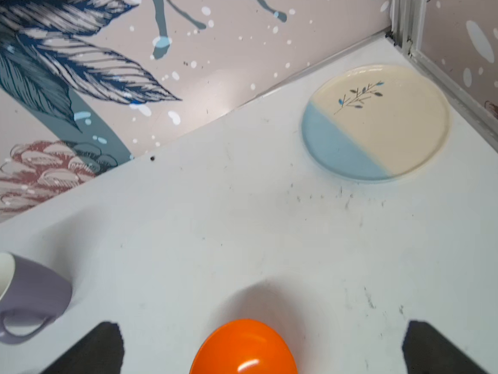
Prompt: How far left or right of the fingertips is the cream-and-blue plate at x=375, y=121 in millimetres?
Response: Right 168 mm

Prompt: how far do I still have to push forward to be even with the cream-and-blue plate
Use millimetres.
Response: 361 mm

